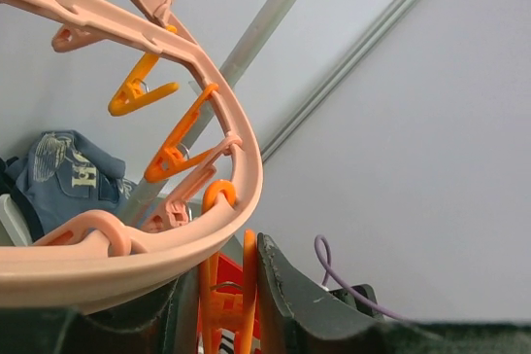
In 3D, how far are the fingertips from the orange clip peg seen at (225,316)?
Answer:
2.8 centimetres
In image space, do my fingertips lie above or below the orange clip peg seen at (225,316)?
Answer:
above
